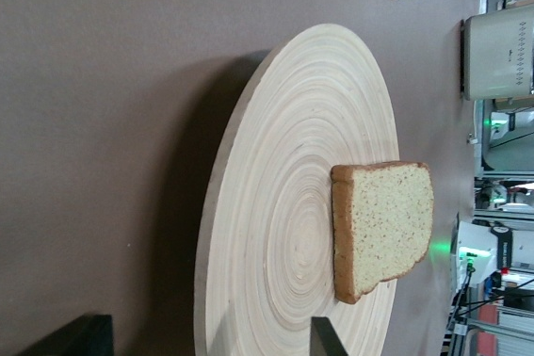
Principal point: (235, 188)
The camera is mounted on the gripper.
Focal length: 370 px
<question>vector from the fingertips to the bread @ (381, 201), camera axes (x right, y down, z forward), in centimeters?</question>
<answer>(13.7, -5.2, 15.0)</answer>
